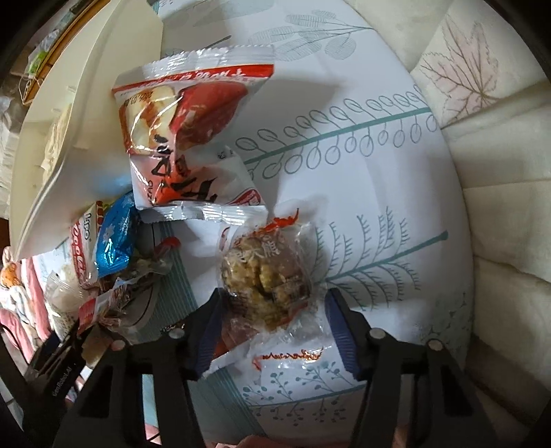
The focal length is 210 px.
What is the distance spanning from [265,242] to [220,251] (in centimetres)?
3.9

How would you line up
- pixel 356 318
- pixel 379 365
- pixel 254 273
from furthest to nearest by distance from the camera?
pixel 254 273
pixel 356 318
pixel 379 365

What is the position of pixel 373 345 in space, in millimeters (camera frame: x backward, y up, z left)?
(-68, -42, -38)

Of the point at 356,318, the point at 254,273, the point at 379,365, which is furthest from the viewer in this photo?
the point at 254,273

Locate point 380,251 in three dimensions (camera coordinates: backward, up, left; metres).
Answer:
(-0.129, -0.010, -0.069)

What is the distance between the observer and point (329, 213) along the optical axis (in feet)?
0.432

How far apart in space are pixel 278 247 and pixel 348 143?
8.2cm

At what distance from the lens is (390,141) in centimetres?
11.9

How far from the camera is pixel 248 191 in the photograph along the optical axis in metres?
0.119

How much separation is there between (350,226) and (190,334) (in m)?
0.110

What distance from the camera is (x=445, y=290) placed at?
12.2 centimetres

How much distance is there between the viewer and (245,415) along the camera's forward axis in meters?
0.159

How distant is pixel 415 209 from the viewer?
12.2 centimetres

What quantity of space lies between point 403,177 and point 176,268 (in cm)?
17.8

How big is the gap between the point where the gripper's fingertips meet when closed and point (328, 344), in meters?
0.056

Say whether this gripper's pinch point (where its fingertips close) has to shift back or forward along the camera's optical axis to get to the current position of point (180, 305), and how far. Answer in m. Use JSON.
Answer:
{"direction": "forward", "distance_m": 0.024}

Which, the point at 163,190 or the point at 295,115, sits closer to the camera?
the point at 163,190

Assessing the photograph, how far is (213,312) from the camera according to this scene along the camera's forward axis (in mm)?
96

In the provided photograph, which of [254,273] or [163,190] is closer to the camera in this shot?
[163,190]

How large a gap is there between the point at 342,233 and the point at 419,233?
5.8cm

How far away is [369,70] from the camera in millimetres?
113

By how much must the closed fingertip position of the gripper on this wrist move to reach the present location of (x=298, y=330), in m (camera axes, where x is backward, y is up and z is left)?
(-0.009, -0.029, -0.014)

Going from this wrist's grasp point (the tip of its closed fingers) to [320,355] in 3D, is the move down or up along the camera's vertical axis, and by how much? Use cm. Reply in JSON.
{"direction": "down", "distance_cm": 5.2}

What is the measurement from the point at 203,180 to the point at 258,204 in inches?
1.39

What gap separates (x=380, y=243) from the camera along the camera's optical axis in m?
0.128

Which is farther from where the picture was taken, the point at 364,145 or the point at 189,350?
the point at 364,145

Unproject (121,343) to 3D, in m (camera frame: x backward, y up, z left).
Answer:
(-0.063, -0.045, 0.065)
